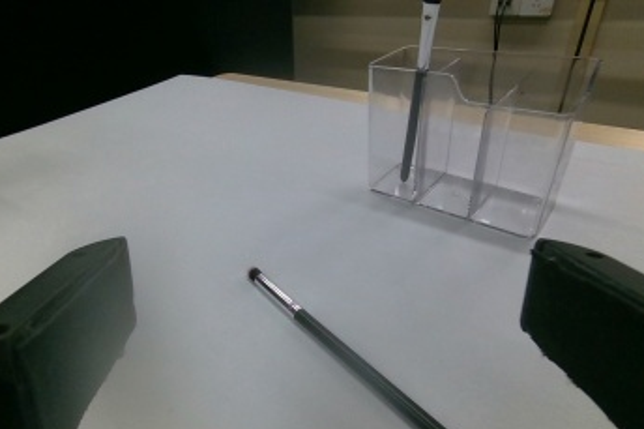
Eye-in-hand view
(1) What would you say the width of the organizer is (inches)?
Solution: 5.0 inches.
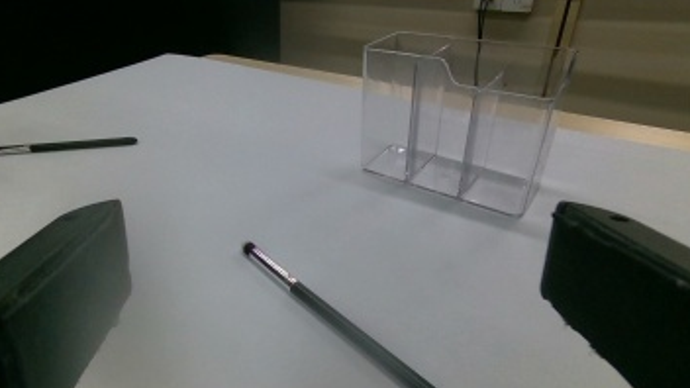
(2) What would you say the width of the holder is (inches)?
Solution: 5.0 inches.
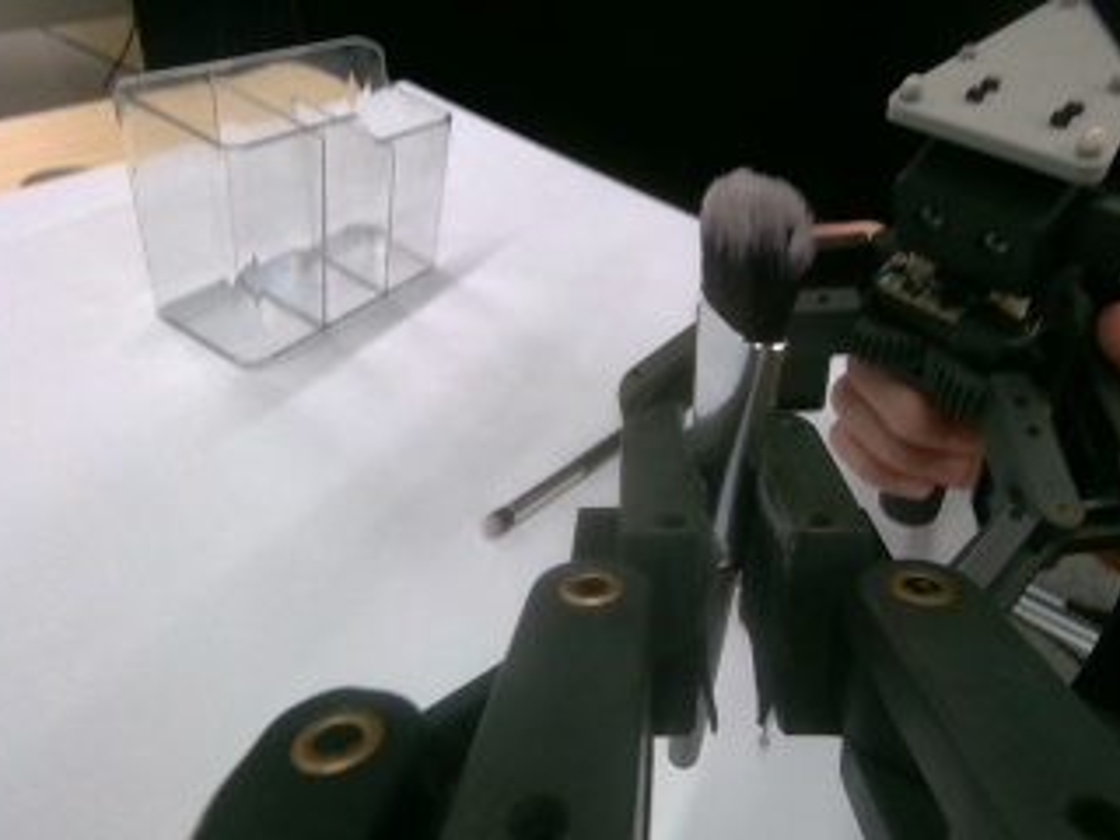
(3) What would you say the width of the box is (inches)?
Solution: 5.1 inches.
